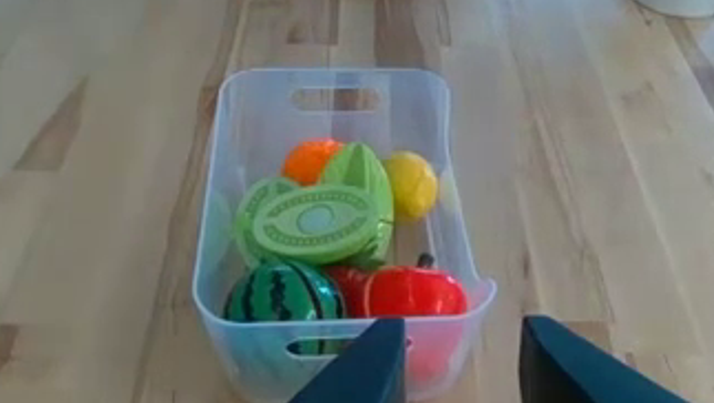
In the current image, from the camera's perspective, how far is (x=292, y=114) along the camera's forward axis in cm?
46.5

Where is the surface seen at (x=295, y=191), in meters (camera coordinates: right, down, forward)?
(-0.033, -0.005, 0.401)

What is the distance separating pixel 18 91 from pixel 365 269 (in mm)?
314

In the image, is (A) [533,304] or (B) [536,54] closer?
(A) [533,304]

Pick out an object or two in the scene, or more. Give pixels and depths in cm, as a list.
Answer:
- yellow lemon (412, 182): 40.8 cm
- tupperware (330, 235): 37.3 cm
- striped green watermelon (284, 295): 34.7 cm
- red pepper (407, 295): 34.7 cm

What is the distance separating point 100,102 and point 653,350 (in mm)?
409

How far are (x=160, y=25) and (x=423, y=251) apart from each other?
0.325 m

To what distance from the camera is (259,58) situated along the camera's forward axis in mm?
596

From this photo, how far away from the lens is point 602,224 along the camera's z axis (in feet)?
1.549

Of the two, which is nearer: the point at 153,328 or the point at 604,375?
the point at 604,375

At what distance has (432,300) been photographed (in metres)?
0.348

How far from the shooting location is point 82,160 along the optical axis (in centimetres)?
48.5

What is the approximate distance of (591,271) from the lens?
0.441 metres

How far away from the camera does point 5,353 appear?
0.380 meters

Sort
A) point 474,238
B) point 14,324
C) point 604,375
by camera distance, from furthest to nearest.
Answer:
point 474,238 → point 14,324 → point 604,375

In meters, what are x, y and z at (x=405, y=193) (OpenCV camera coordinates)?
(0.029, -0.004, 0.409)

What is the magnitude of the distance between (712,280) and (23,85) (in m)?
0.498

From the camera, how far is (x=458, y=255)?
1.410ft
